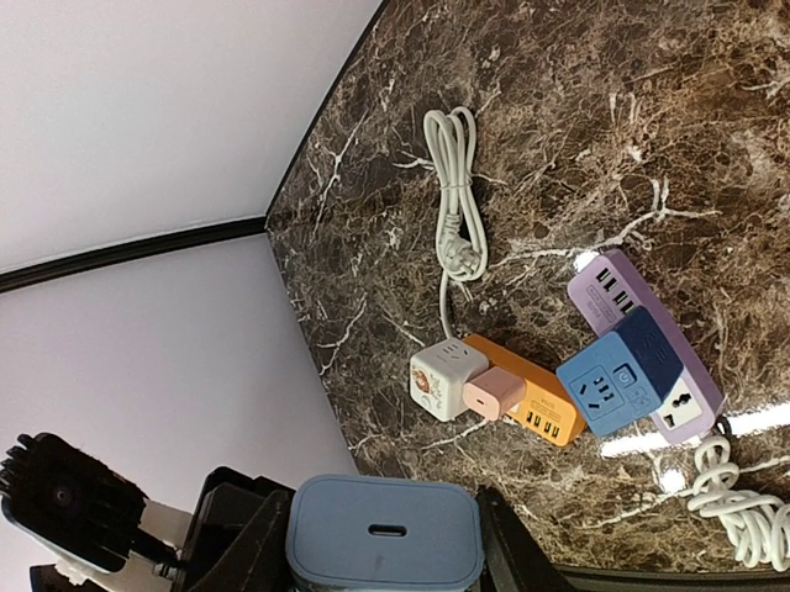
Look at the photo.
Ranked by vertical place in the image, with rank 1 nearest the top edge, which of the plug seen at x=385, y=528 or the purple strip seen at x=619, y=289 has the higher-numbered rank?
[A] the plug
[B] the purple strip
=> A
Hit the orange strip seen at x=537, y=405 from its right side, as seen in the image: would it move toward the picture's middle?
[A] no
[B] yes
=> B
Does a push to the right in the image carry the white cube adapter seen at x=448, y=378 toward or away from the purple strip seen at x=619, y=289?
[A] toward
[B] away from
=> A
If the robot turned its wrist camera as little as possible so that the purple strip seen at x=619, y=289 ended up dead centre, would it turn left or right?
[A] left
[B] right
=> B
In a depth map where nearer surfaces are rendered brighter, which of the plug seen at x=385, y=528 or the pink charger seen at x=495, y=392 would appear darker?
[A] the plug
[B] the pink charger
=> B
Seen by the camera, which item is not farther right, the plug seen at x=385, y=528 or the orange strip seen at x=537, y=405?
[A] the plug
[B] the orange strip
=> A
